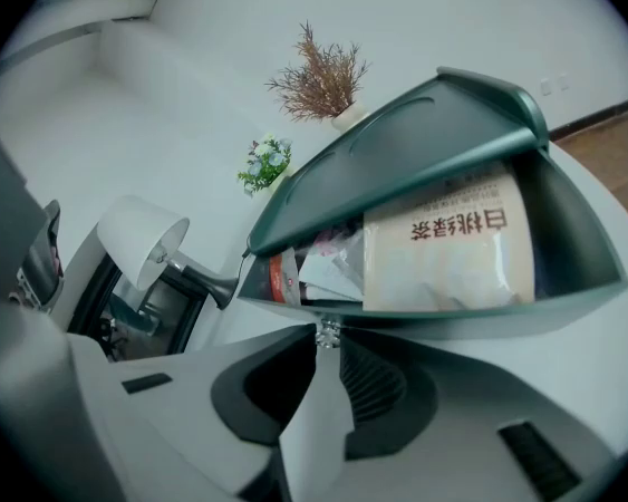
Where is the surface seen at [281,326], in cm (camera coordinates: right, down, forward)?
(-4.0, 9.1, 19.3)

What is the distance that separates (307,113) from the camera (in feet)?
1.124

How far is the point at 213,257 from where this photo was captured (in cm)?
76.5

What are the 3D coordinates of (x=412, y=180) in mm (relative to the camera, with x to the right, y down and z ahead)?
(40, -29, 60)

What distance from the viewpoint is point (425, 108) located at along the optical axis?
0.309 ft

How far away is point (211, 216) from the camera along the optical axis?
2.649 feet

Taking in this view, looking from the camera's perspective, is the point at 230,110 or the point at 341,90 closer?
the point at 341,90

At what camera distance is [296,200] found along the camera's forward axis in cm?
17.9

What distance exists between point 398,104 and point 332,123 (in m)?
0.296

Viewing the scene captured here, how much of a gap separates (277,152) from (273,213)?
0.815 feet

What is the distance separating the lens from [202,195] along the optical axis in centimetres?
79.7

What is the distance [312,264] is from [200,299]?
943 millimetres

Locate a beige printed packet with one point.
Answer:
(446, 241)

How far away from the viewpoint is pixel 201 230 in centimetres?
75.5

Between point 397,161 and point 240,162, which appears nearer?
point 397,161

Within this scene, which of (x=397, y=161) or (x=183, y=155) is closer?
(x=397, y=161)

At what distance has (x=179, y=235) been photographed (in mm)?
331
